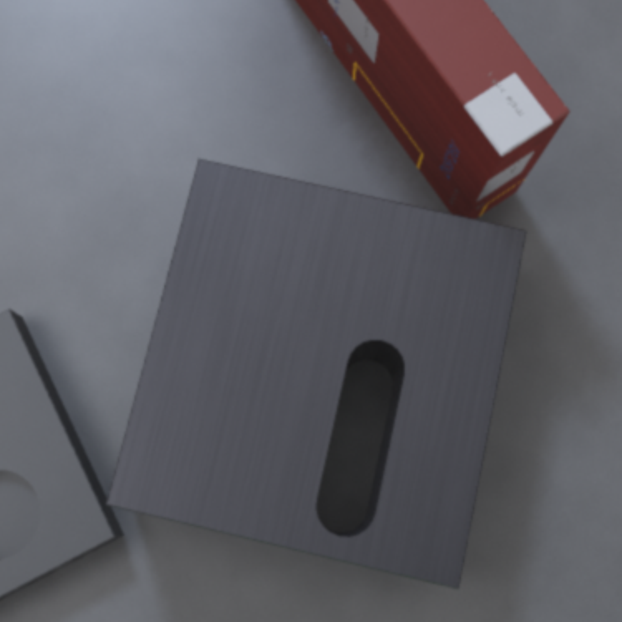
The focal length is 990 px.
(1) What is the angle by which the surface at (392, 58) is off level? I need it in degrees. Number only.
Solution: 90
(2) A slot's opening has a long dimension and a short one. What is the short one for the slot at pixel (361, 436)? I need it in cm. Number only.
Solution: 2.2
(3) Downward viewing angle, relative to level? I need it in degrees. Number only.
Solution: 79
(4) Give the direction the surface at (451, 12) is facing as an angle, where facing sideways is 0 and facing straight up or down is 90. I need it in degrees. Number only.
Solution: 90
